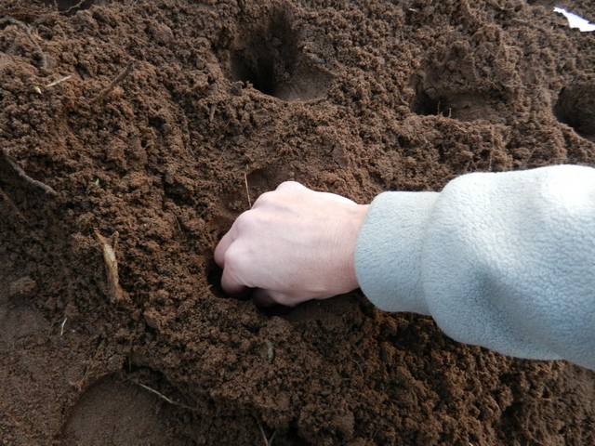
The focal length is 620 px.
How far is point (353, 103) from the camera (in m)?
0.566
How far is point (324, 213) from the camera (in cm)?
48.7
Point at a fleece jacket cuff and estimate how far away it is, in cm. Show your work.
Position in the image: (391, 257)
Edge pixels: (388, 310), (400, 192)
Size in pixels = √((400 - 388)² + (310 - 192)²) = 119 px
Physical size ≈ 8.0 cm
Distance from the camera = focal length × physical size / size in pixels = 620 × 8.0 / 119 = 41.7 cm
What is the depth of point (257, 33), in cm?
59.8
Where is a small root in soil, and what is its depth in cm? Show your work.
Position in the image: (114, 83)
Edge pixels: (92, 103), (133, 64)
Size in pixels = √((133 - 92)² + (103 - 64)²) = 57 px
Physical size ≈ 4.5 cm
Distance from the camera = focal length × physical size / size in pixels = 620 × 4.5 / 57 = 48.9 cm
